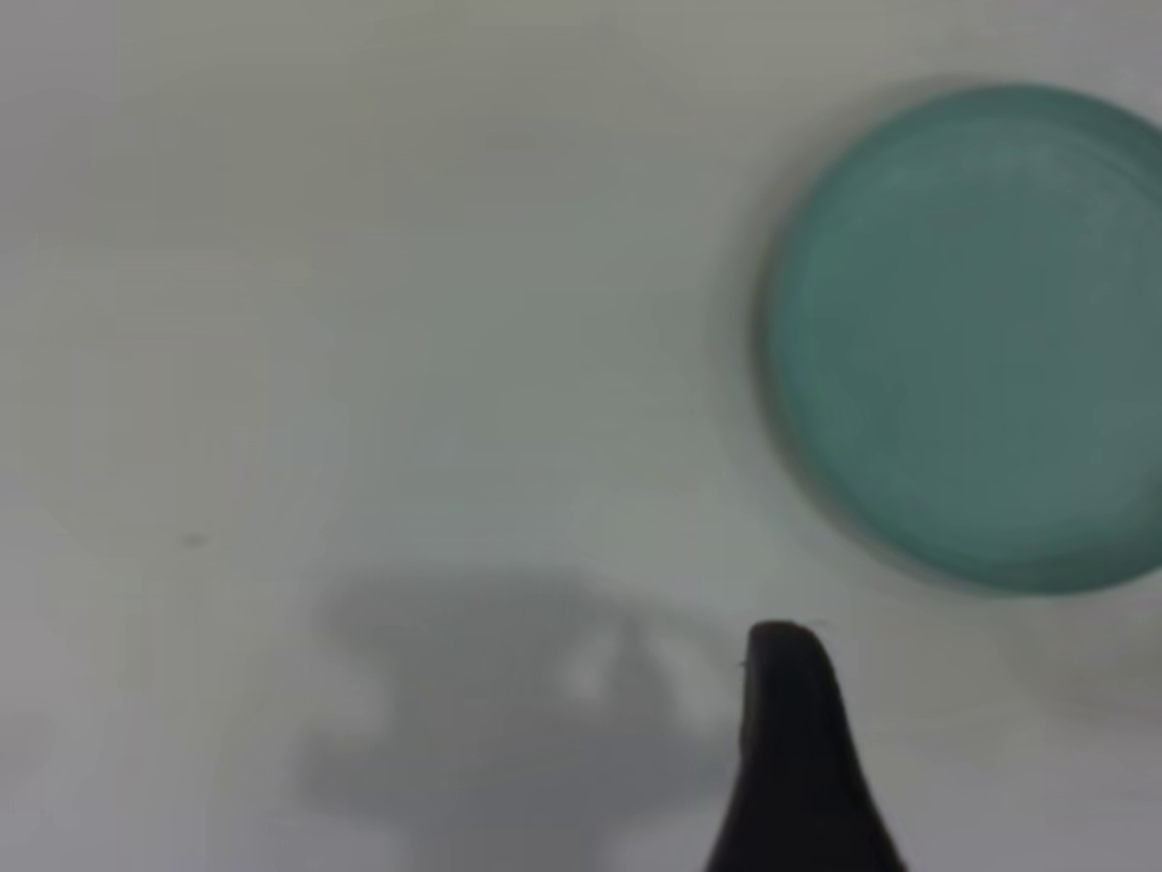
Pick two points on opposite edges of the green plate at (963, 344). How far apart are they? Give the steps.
Real span ≈ 20.3 cm
Edges: (963, 93), (963, 576)
Apparent span = 576 − 93 = 483 px
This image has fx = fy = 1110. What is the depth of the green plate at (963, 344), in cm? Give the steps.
Depth = focal length × real span / apparent span = 1110 × 20.3 / 483 = 46.7 cm
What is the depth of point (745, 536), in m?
0.437
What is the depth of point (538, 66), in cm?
46.9
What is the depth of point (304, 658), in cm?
42.2
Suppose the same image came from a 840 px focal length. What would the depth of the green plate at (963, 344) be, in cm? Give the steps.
Depth = focal length × real span / apparent span = 840 × 20.3 / 483 = 35.3 cm
